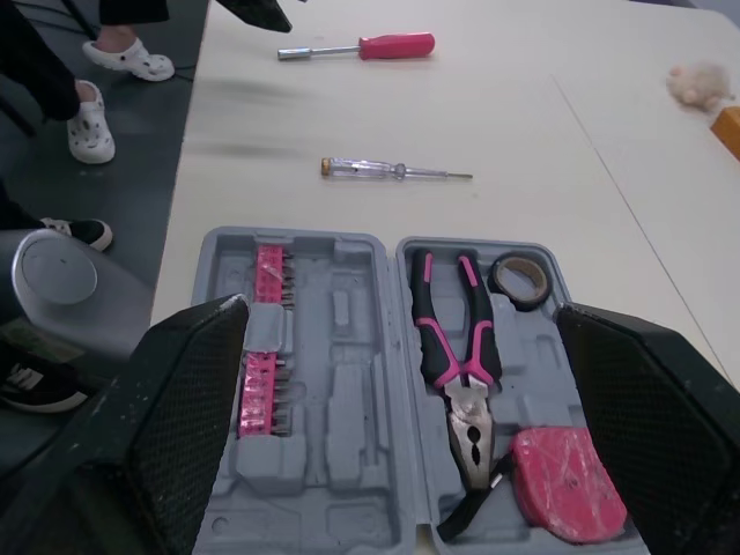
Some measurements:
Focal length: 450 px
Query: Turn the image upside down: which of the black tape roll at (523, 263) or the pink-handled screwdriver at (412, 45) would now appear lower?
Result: the pink-handled screwdriver
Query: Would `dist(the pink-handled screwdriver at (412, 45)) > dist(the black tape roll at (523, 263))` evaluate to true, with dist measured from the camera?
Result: yes
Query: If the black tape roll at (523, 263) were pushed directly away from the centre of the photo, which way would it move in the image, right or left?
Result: right
